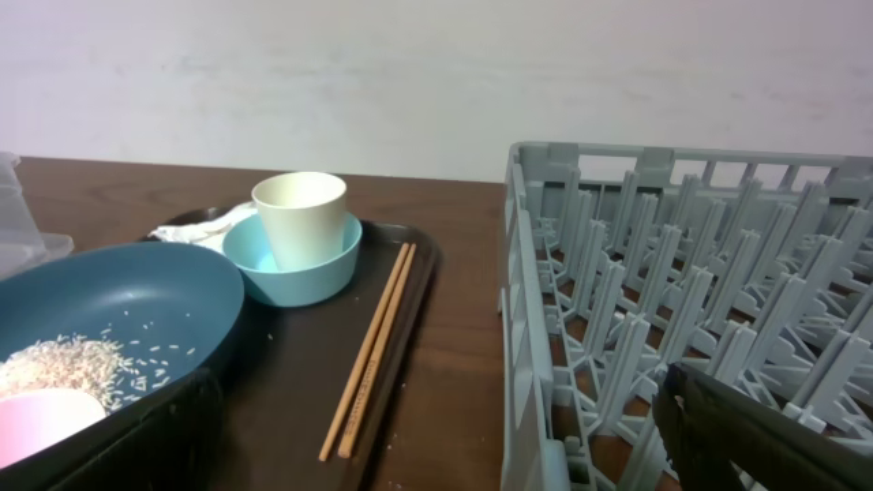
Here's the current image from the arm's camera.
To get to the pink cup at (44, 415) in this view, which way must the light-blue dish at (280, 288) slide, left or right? left
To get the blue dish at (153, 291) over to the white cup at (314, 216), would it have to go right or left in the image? right
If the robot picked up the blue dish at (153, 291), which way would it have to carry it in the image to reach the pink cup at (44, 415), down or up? down
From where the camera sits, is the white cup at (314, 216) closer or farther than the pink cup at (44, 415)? farther
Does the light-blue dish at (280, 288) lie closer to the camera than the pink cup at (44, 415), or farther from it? farther
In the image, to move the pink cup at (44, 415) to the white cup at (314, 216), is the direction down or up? up
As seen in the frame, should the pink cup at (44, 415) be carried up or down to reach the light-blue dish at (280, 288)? up
